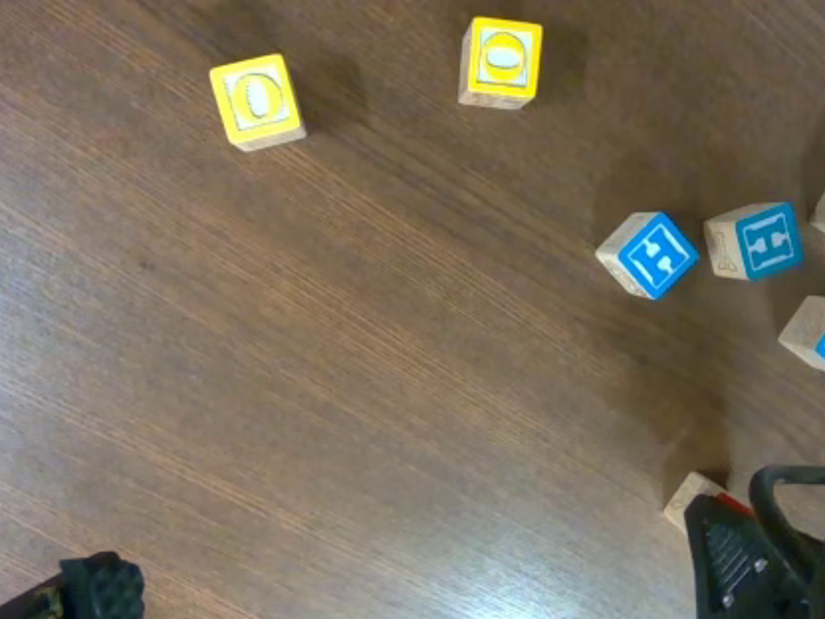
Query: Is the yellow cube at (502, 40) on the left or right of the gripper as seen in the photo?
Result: right
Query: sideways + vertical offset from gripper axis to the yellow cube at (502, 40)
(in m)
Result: 0.020 metres to the right, 0.073 metres up
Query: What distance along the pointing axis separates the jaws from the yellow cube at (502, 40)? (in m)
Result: 0.232 metres
